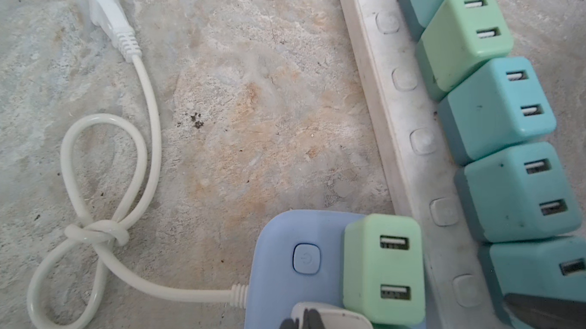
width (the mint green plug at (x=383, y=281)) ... 0.03 metres
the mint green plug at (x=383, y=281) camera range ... 0.12 metres
